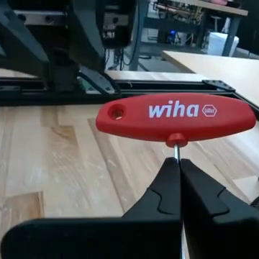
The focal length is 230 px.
**How long would the red T-handle key at (176, 118) be if I held it up to a ruler?**
7.7 centimetres

**What's the camera's distance to the red T-handle key at (176, 118)?**
10.9 centimetres

